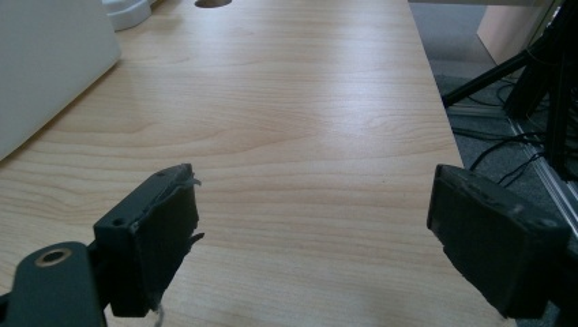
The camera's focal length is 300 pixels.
Please compare the spot at pixel (243, 312) and the spot at pixel (104, 150) and say which is nearer to the camera.
spot at pixel (243, 312)
distance from camera to the spot at pixel (483, 309)? Measure in millimetres. Leave out the unit.
114
Find the depth of the spot at pixel (222, 51). Measure in millimetres. Leave out the unit.
290
Is the spot at pixel (312, 38) more distant from the camera than 400 mm? True or false?
False
Tell me how far into the scene the spot at pixel (480, 128) sits, measured from the camera. Measure in millimetres. Leave out the unit.
1153
